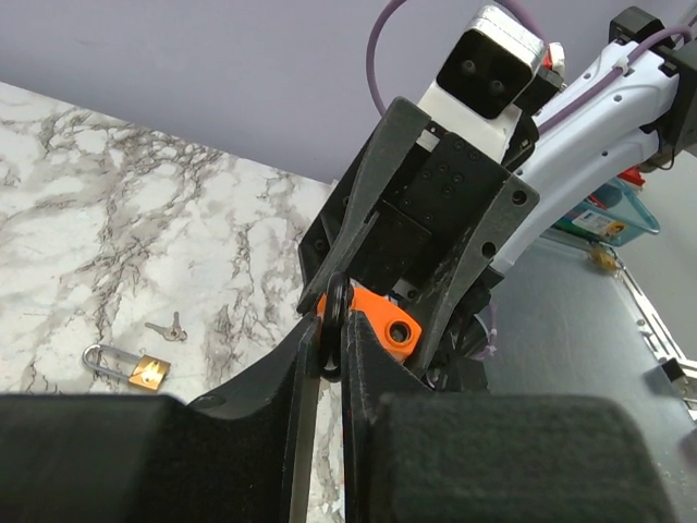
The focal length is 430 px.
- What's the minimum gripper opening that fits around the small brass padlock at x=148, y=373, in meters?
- 0.025 m
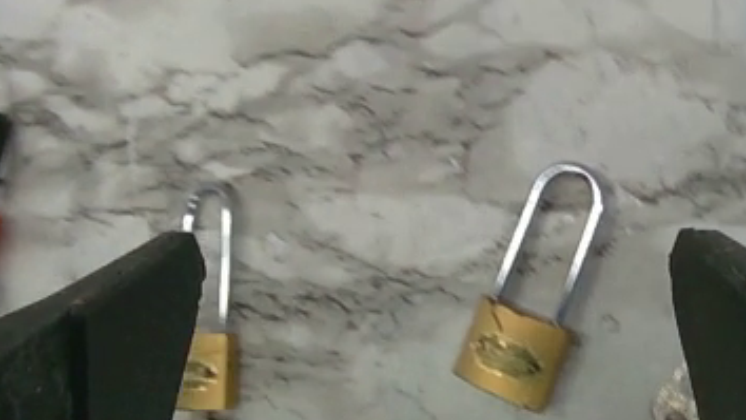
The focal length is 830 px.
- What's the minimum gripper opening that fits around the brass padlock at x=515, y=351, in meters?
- 0.025 m
